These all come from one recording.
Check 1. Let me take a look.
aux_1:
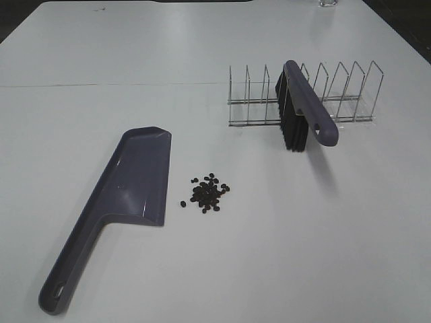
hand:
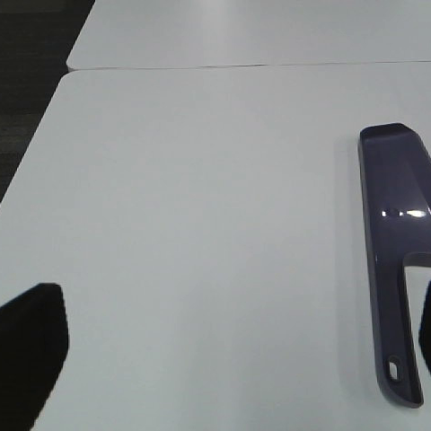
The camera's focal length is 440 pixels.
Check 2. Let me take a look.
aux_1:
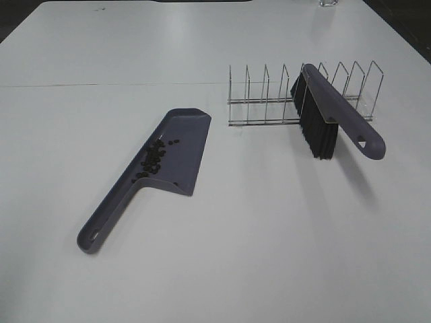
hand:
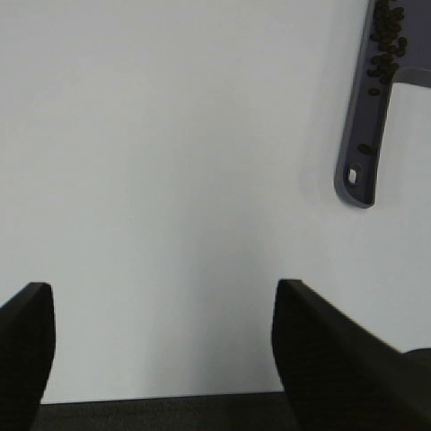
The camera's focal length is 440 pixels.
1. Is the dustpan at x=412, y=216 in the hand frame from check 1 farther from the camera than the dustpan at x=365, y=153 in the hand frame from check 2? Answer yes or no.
Yes
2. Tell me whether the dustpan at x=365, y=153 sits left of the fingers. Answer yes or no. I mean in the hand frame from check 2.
No
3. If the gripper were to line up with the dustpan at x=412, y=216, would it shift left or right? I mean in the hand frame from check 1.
Right
